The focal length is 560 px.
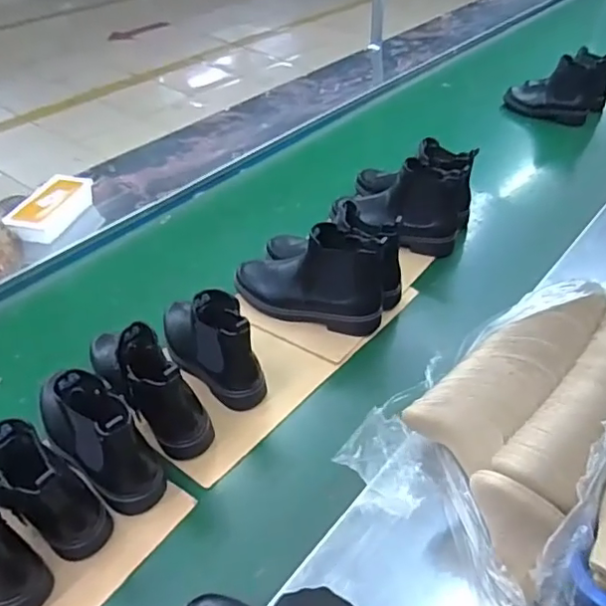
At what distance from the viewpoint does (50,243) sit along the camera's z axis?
43.70 inches

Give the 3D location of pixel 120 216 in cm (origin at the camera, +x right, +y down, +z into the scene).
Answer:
(-37.8, -17.8, 124.5)

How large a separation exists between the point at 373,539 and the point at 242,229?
0.74 meters

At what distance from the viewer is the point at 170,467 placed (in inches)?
30.12

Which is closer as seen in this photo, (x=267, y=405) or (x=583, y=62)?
(x=267, y=405)

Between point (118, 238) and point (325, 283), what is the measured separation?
484 millimetres

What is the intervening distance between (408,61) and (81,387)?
5.323 feet

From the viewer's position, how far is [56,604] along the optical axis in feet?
2.13

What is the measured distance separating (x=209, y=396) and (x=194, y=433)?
4.08 inches

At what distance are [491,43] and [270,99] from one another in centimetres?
85.5

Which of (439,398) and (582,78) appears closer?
(439,398)

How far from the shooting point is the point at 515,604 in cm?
55.1

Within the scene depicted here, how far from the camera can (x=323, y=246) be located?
874 mm

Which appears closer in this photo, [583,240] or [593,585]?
[593,585]

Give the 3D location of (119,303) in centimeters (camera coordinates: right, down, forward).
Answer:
(-32.0, 0.4, 103.8)

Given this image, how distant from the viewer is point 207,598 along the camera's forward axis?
575mm

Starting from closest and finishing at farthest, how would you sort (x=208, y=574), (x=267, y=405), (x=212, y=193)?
(x=208, y=574), (x=267, y=405), (x=212, y=193)

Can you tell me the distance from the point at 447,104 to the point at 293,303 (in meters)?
1.05

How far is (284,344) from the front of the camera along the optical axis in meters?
0.92

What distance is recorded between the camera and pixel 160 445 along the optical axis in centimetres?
79.8

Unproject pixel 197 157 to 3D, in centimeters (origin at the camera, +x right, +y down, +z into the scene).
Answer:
(-24.9, -34.7, 142.1)

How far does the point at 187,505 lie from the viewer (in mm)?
732

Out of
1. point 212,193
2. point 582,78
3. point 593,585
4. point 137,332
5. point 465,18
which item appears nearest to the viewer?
point 593,585
